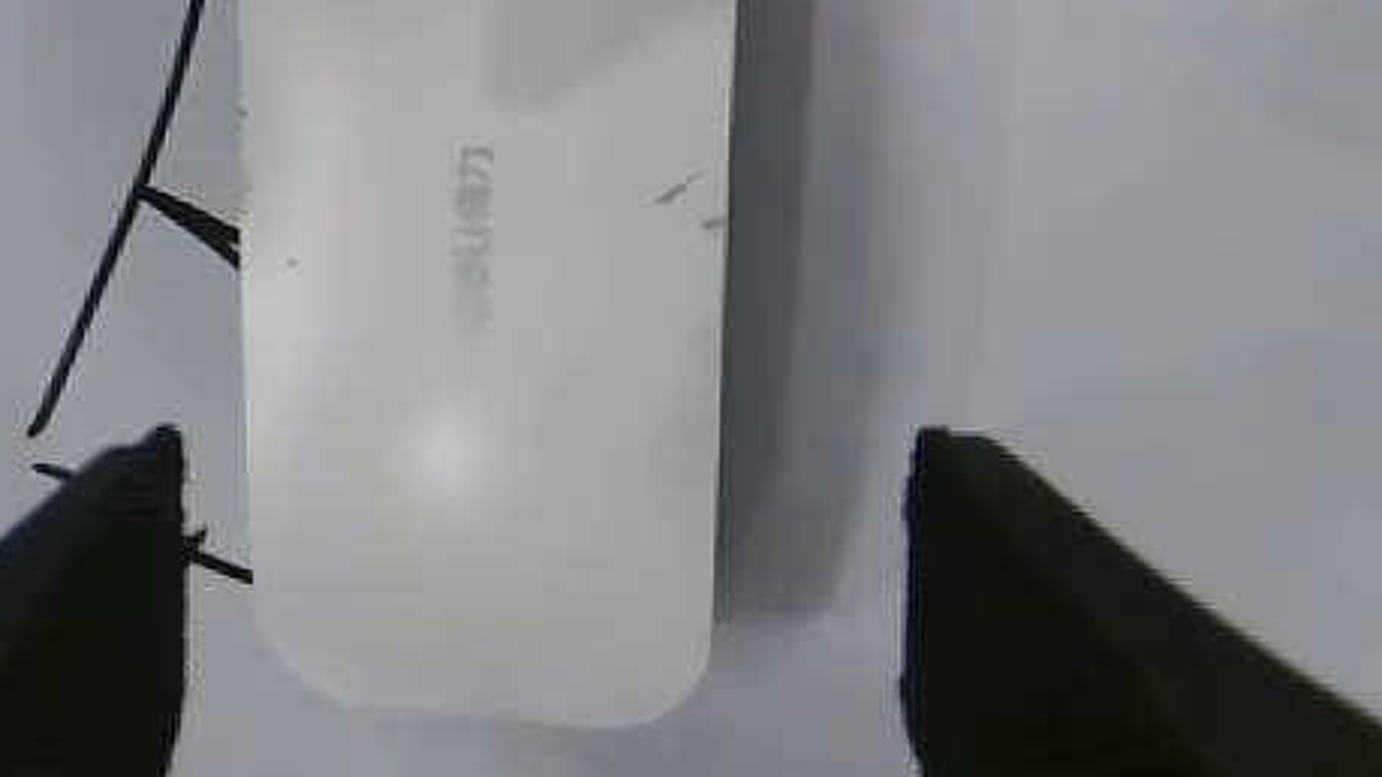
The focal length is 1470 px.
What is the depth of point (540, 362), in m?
0.178
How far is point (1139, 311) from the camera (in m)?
0.199
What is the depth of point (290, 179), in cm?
18.0
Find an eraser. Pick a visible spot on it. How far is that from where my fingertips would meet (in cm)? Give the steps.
Where the fingertips would meet: pixel (534, 534), depth ≈ 12.1 cm
Eraser: pixel (489, 197), depth ≈ 17.6 cm
Forward = object depth - fingertip depth = 17.6 - 12.1 = 5.5 cm
Right of the fingertips ≈ -0.6 cm
Down from the fingertips ≈ -2.9 cm
Distance = √(forward² + right² + down²) = √(5.5² + (-0.6)² + (-2.9)²) = 6.2 cm
